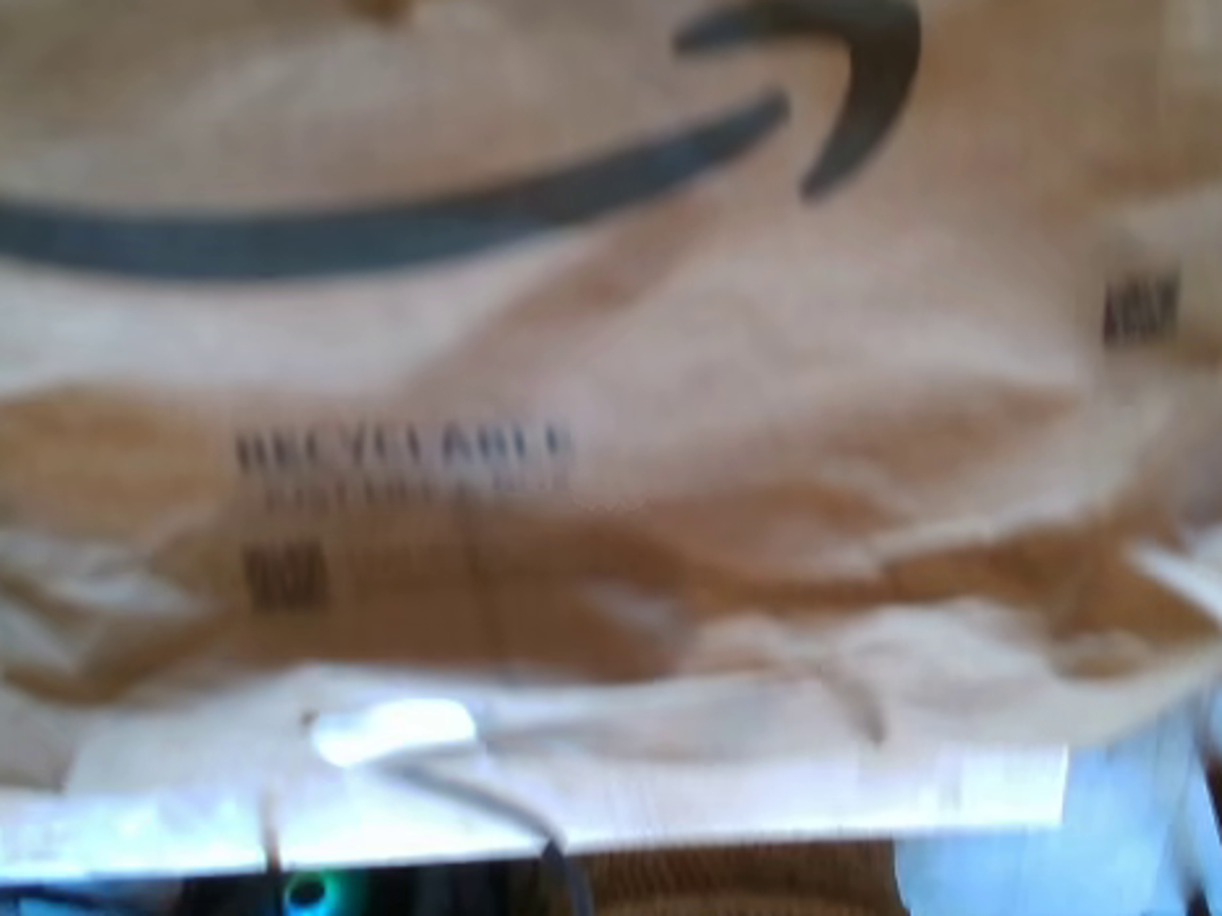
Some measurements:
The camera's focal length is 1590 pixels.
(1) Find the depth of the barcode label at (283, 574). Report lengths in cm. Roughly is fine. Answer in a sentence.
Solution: From where the picture was taken, the barcode label at (283, 574) is about 47 cm away.
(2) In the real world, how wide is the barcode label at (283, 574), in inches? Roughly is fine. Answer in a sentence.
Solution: In reality, the barcode label at (283, 574) is 1 in wide.
